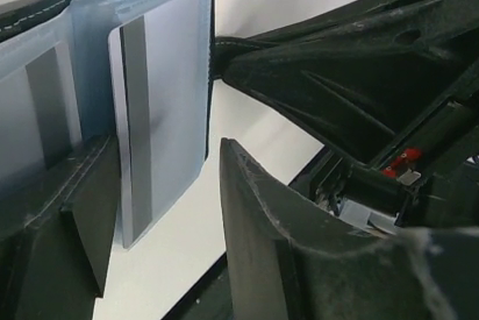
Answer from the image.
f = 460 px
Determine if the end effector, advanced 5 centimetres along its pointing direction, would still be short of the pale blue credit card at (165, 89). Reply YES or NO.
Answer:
NO
